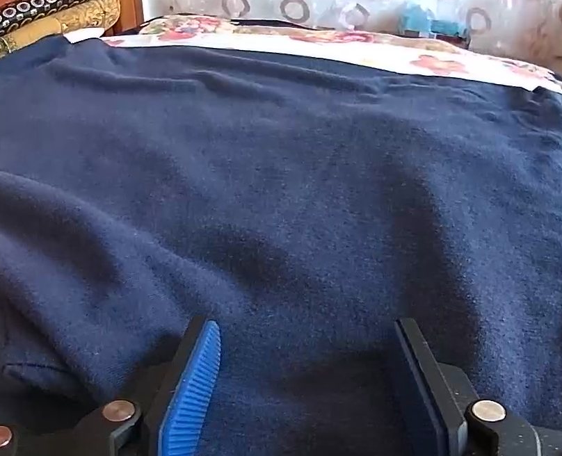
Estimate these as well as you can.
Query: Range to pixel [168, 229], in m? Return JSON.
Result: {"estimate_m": 0.166}
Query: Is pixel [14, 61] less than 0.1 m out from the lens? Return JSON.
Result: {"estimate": false}
